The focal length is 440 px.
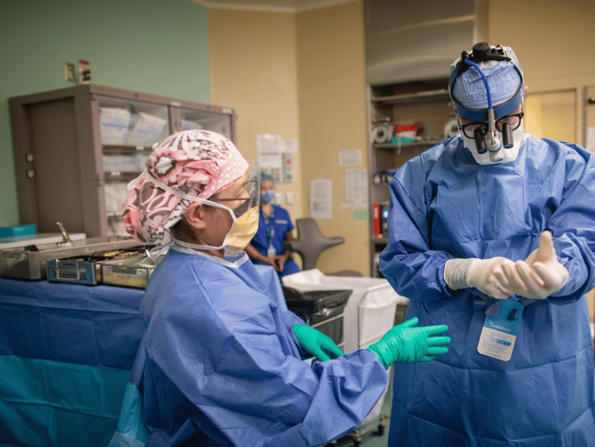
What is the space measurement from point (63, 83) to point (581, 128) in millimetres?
4179

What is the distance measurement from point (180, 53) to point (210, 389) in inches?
163

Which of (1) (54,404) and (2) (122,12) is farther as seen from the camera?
(2) (122,12)

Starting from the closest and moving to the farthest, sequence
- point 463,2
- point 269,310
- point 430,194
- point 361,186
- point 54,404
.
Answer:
1. point 269,310
2. point 430,194
3. point 54,404
4. point 463,2
5. point 361,186

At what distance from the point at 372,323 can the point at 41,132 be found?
268 centimetres

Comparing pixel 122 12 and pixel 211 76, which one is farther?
pixel 211 76

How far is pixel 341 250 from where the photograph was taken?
186 inches

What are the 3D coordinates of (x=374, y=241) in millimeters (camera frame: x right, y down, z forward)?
(800, 183, 4544)

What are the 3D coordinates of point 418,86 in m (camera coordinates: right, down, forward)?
(1.24, -1.40, 4.45)

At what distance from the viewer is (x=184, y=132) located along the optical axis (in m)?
1.07

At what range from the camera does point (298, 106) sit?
16.1 feet

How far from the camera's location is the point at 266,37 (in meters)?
4.75

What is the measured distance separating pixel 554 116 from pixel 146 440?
397 centimetres

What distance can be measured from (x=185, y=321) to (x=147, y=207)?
0.30 metres

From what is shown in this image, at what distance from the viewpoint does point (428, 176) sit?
1.36 m

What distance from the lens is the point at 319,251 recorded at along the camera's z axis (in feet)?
14.1

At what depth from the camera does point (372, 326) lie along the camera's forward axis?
2.29 m

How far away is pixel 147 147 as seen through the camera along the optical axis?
3456 mm

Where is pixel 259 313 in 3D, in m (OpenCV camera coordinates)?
(-0.08, 0.19, 0.96)

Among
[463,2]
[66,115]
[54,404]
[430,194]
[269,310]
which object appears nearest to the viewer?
[269,310]

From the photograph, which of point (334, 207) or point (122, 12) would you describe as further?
point (334, 207)

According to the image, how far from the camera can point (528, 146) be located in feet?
4.14

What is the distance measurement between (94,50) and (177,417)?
3543 mm
